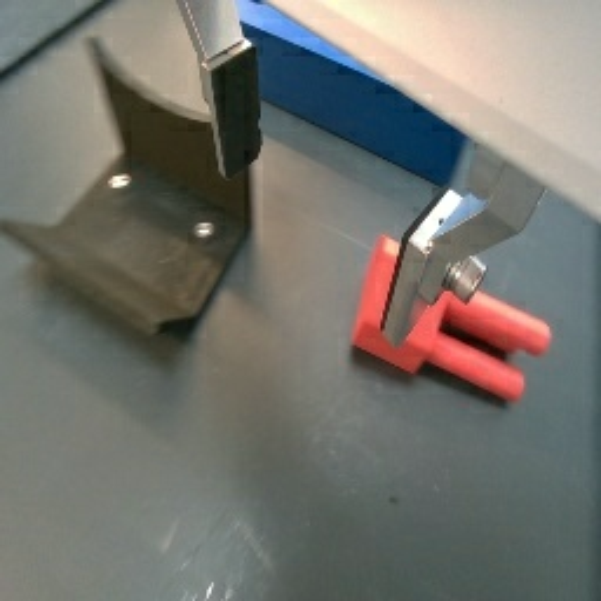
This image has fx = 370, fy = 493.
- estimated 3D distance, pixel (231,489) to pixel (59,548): 3.4 in
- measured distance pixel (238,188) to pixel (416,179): 6.0 in
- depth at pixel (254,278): 10.1 in
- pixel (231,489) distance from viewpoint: 7.7 in
